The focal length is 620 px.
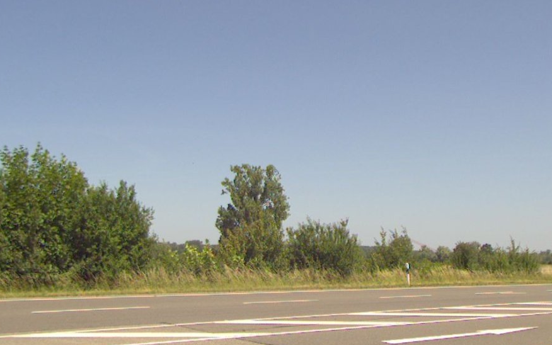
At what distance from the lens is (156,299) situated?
53.9 feet

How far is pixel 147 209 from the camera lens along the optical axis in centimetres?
2551

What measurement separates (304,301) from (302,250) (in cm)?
1424

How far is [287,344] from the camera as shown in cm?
930

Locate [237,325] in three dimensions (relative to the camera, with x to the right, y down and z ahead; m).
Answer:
(-0.74, 2.82, 11.63)

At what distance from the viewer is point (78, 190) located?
71.6ft

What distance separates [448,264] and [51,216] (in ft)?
80.1

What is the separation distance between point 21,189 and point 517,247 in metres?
34.0

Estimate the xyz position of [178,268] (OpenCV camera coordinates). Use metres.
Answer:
(-3.77, 3.56, 23.58)

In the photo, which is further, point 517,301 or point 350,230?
point 350,230

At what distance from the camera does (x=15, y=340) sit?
29.8 feet

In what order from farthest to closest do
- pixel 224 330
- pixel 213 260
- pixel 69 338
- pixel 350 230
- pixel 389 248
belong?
pixel 389 248, pixel 350 230, pixel 213 260, pixel 224 330, pixel 69 338

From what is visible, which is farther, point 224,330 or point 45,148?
point 45,148

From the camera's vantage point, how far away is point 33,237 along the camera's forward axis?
21173 mm

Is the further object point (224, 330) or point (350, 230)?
point (350, 230)

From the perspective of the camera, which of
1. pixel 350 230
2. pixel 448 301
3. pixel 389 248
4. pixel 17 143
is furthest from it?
pixel 389 248

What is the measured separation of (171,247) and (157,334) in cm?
1779

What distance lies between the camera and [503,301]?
18690mm

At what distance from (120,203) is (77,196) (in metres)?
2.09

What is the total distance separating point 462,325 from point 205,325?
203 inches

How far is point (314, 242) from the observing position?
30.2 metres

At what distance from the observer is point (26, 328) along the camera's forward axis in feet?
34.6

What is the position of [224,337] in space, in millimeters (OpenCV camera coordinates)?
(-857, 2627, 10048)
